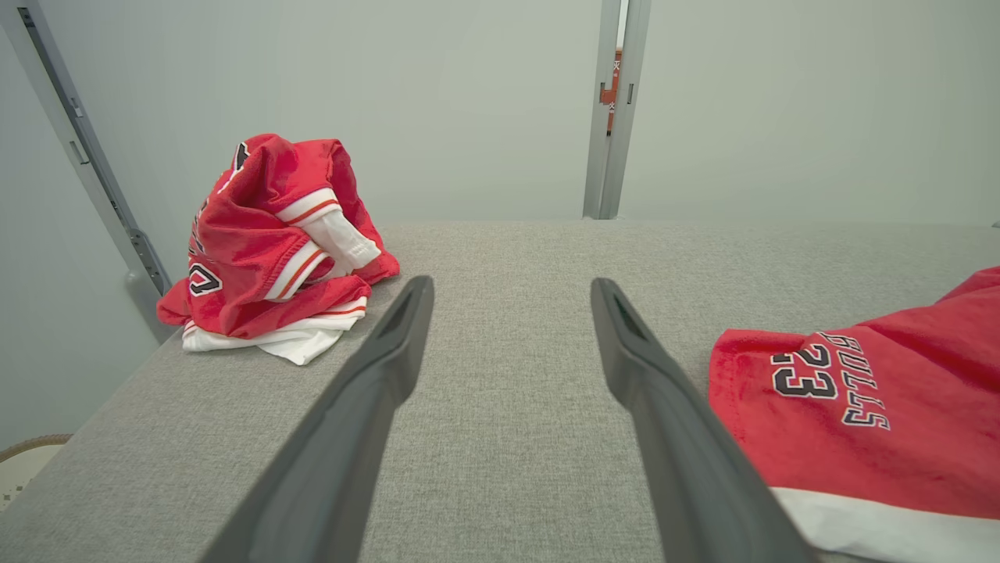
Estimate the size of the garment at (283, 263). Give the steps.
True span ≈ 18.7 cm
Edge pixels: (231, 347), (349, 159)
Span in pixels = sqrt((349 - 231)^2 + (347 - 159)^2) = 222 px
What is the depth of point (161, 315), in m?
0.315
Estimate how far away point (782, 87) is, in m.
0.689
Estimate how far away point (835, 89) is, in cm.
68.8
